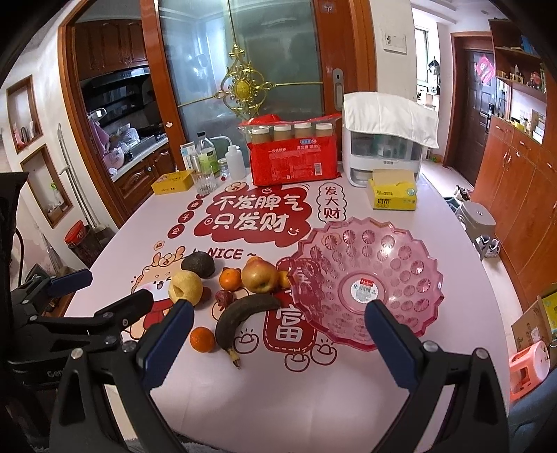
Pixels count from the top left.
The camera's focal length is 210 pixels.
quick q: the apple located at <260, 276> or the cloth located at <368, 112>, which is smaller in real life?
The apple

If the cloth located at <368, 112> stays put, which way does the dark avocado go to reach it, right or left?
Right

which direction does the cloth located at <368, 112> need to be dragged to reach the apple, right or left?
Left

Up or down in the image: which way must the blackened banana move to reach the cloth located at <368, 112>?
Up

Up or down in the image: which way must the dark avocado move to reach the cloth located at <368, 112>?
Up

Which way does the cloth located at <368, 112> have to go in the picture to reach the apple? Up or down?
Down

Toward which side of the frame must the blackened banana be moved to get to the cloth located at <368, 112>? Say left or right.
Right

